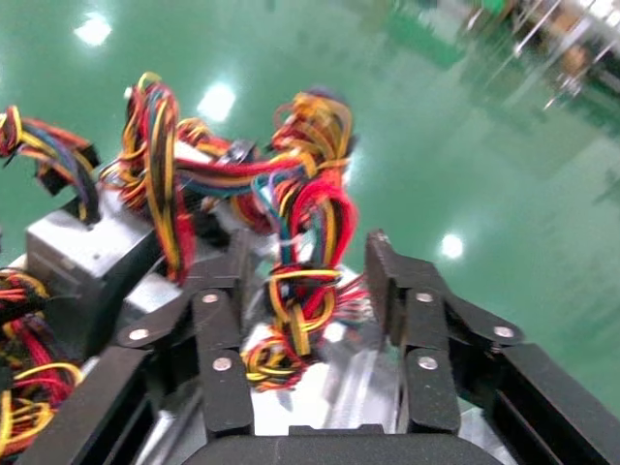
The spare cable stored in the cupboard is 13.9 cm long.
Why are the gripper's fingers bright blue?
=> The gripper's fingers aren't bright blue; they are black.
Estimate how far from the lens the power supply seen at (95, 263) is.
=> About 30.2 centimeters.
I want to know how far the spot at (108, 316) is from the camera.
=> Roughly 34.4 centimeters.
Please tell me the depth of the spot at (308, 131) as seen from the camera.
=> 33.0 centimeters or so.
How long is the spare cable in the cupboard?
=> 13.9 cm
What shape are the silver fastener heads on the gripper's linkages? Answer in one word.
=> Round
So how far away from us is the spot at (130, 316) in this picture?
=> 30.5 centimeters from the camera.
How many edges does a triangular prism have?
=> A triangular prism has nine edges.
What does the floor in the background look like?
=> It is a smooth, shiny green floor with bright light reflections on it.
